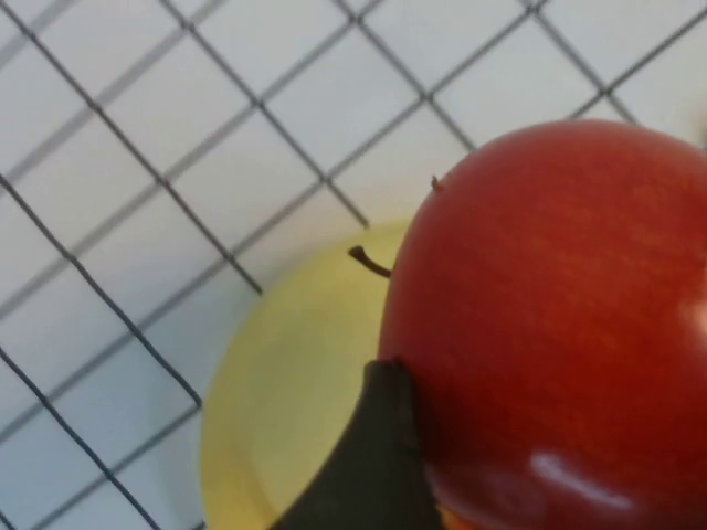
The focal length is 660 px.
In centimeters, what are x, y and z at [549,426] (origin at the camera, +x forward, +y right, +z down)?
(8.7, 2.6, 2.0)

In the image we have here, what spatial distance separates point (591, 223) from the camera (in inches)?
3.54

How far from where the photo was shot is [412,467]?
0.255ft

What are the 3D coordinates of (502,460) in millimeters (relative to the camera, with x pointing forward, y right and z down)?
(92, 21, 26)

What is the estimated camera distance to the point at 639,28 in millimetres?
227

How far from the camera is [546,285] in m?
0.09

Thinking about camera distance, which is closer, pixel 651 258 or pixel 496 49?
pixel 651 258

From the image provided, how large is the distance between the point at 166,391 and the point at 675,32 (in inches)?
8.77

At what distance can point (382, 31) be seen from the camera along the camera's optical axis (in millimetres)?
238

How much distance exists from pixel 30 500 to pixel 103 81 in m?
0.17

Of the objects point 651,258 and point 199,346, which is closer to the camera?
point 651,258

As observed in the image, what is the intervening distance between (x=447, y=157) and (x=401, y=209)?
0.03m

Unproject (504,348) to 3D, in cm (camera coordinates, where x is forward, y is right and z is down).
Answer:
(9.0, 2.1, 1.0)

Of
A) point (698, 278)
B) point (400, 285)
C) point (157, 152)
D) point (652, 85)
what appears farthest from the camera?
point (157, 152)

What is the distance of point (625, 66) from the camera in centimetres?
22.9

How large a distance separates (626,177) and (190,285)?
0.621 feet

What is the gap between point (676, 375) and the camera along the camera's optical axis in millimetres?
83

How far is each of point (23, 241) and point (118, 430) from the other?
8.2cm

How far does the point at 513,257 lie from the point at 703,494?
3.8cm

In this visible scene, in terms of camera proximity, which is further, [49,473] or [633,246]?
[49,473]

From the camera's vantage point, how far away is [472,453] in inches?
3.72

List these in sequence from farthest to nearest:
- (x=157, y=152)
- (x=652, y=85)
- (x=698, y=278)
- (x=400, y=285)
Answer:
(x=157, y=152), (x=652, y=85), (x=400, y=285), (x=698, y=278)

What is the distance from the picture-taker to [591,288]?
3.42 inches
